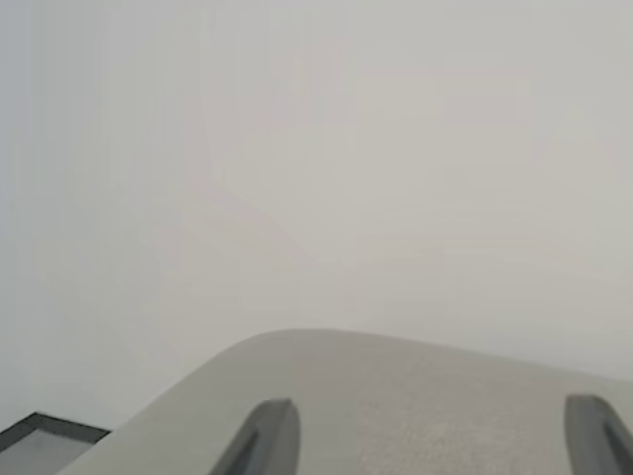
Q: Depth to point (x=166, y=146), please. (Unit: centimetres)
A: Around 86.1 cm.
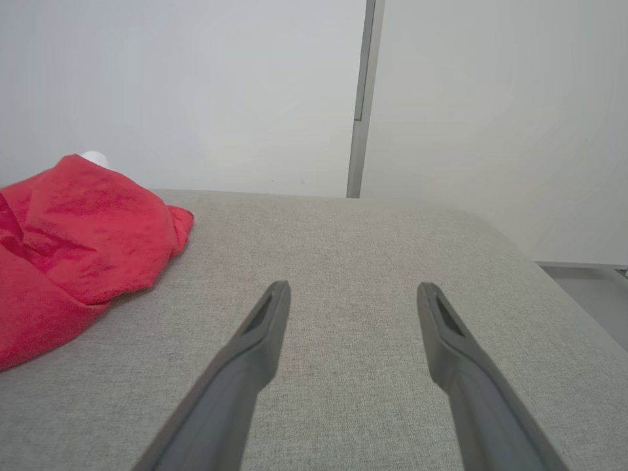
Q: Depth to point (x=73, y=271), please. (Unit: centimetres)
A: Around 24.4 cm.
